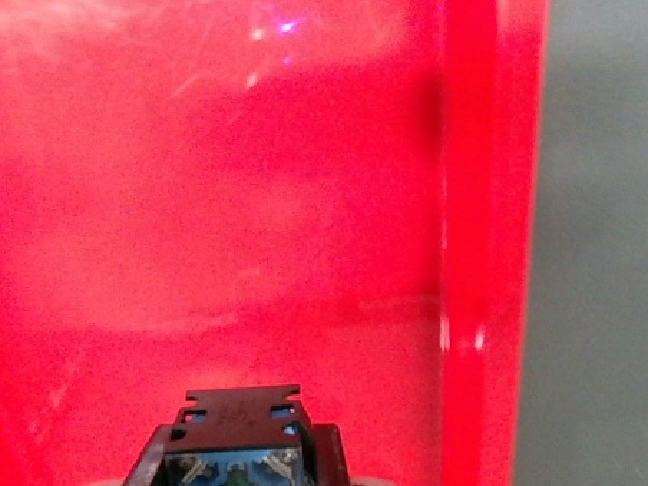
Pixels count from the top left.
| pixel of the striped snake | not found |
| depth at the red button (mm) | red button not visible |
